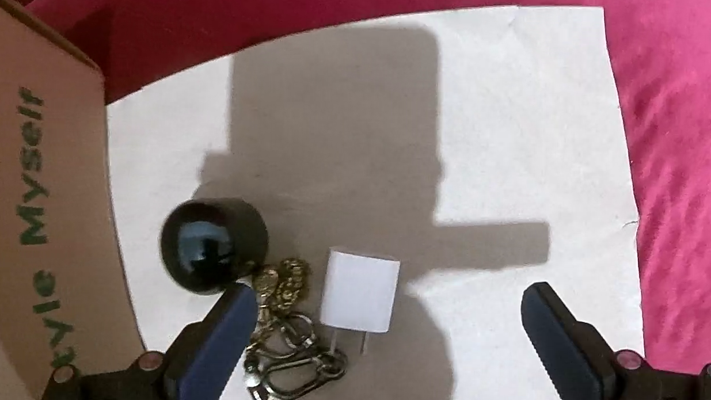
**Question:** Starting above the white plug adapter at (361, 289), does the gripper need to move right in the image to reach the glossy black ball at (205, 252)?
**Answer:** No

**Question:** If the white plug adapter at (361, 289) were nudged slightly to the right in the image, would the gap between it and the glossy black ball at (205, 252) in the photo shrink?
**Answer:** No

